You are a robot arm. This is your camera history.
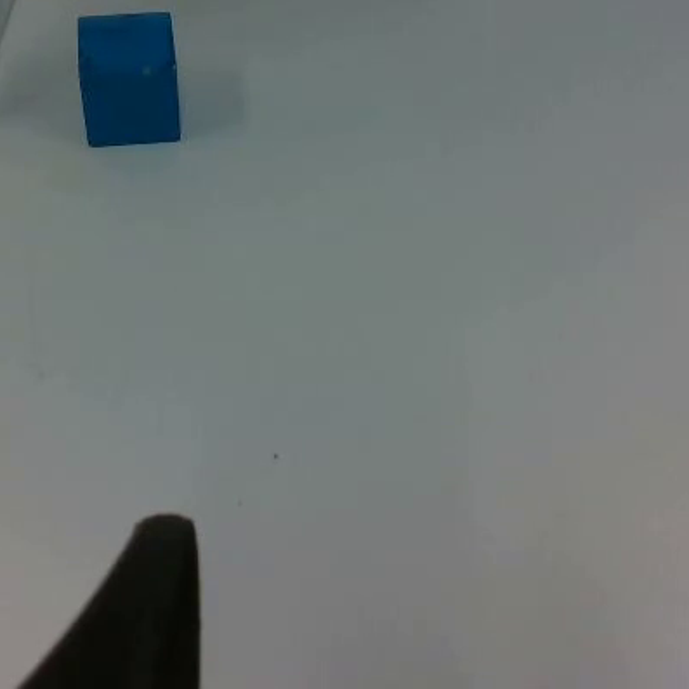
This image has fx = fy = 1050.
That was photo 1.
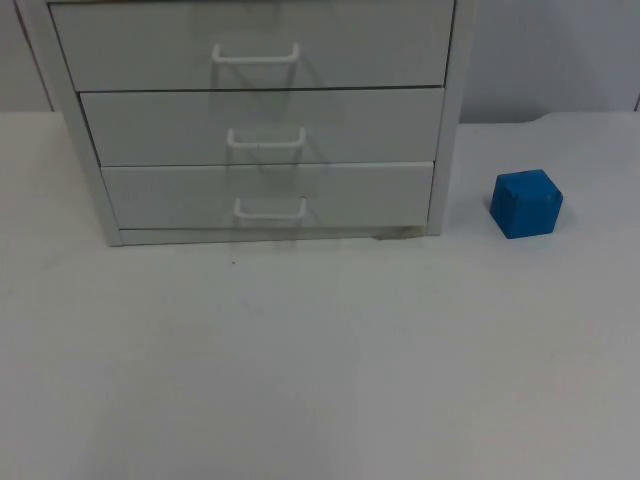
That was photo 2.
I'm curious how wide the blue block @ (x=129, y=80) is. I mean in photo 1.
Roughly 1.9 inches.
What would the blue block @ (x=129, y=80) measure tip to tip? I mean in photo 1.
I'd guess 2.6 inches.
